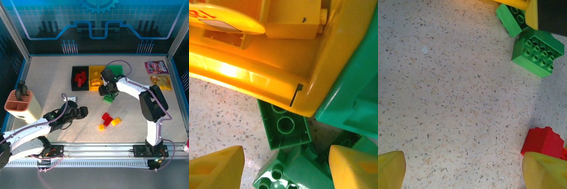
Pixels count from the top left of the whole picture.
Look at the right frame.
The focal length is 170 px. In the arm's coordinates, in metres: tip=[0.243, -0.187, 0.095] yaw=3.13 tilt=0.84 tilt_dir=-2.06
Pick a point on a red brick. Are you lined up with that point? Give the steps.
Red brick: at (543, 141)
Going straight down, the gripper lands at: (424, 152)
Error right in the picture ≈ 0.137 m
Error up in the picture ≈ 0.012 m
Picture right, in the arm's axes = (cos(yaw), sin(yaw)) = (cos(3.13), sin(3.13)) = (-1.000, 0.012)
Picture up, in the arm's axes = (-sin(yaw), cos(yaw)) = (-0.012, -1.000)
Move = error right × picture right + error up × picture up = 0.137 × (-1.000, 0.012) + 0.012 × (-0.012, -1.000) = (-0.137, -0.010) m
Target = tip + move = (0.243, -0.187) + (-0.137, -0.010) = (0.106, -0.197) m
Length of the move = √((-0.137)² + (-0.010)²) = 0.137 m
Lined up (within 0.02 m)? 0.137 ≥ 0.02, so no
